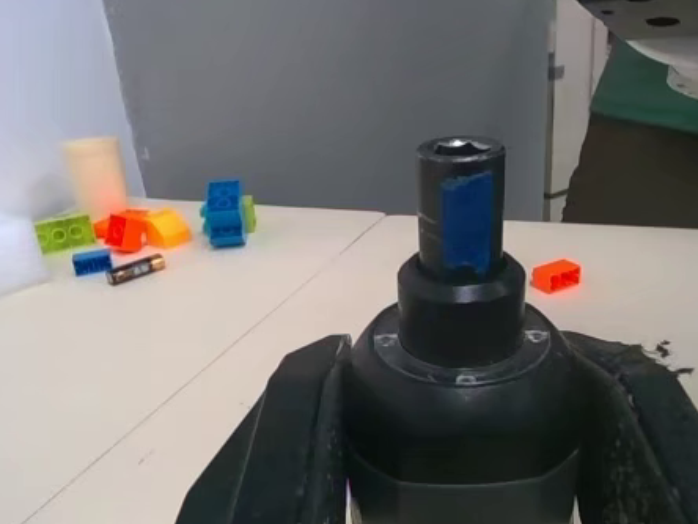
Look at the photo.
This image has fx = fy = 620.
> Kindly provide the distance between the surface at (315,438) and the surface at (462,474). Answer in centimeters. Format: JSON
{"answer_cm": 1.9}
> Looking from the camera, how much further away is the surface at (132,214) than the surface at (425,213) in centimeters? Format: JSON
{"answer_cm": 62.3}
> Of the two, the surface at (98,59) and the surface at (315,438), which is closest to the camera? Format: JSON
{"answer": "surface at (315,438)"}
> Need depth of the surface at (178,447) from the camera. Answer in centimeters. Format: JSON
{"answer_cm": 33.4}
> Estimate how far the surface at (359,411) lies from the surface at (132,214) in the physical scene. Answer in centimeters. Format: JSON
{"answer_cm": 66.5}
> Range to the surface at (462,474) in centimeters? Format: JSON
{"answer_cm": 7.3}
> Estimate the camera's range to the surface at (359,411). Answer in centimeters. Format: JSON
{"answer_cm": 8.0}
